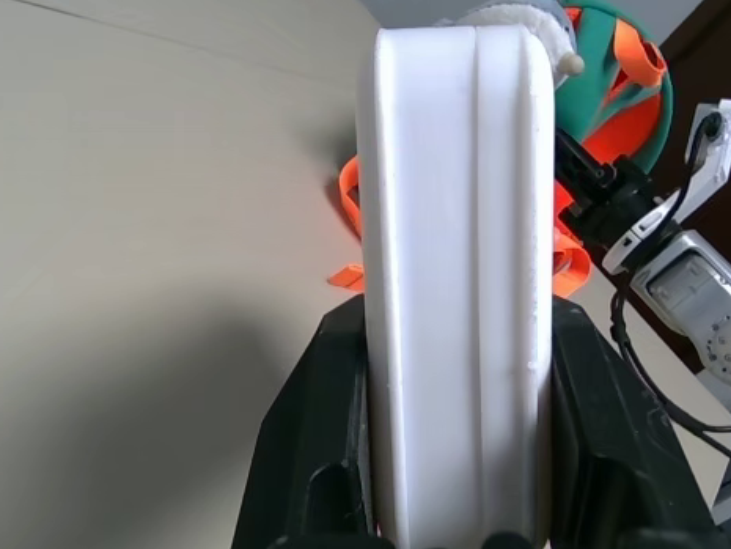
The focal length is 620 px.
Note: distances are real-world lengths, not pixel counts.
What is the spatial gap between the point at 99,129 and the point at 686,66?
1903 millimetres

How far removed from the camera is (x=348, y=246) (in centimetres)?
48.4

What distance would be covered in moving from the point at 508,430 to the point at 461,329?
17 mm

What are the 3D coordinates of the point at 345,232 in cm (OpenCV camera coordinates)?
(-1.5, -3.3, 49.6)

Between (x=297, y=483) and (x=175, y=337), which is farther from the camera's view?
(x=175, y=337)

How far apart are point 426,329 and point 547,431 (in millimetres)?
25

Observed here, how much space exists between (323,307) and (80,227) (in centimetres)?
15.2

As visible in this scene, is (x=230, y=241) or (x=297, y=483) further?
(x=230, y=241)

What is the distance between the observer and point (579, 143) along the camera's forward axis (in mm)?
436

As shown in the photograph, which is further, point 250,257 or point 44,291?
point 250,257

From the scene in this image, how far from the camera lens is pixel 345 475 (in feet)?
0.253

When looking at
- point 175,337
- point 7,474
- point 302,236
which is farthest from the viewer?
point 302,236

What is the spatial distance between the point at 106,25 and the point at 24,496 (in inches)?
14.54

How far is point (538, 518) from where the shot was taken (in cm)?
9.3

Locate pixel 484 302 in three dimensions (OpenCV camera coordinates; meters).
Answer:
(0.017, 0.004, 0.089)

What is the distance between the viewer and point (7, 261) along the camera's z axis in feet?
0.926

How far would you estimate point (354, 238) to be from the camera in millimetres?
499

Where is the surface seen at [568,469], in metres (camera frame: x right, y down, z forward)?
(0.028, 0.027, 0.083)

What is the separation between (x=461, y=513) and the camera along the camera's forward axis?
0.094 m

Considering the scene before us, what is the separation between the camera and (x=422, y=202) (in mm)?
89

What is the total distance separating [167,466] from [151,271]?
0.368 feet

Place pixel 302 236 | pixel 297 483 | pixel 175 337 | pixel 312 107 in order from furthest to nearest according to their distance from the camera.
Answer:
pixel 312 107, pixel 302 236, pixel 175 337, pixel 297 483

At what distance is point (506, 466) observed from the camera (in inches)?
3.65
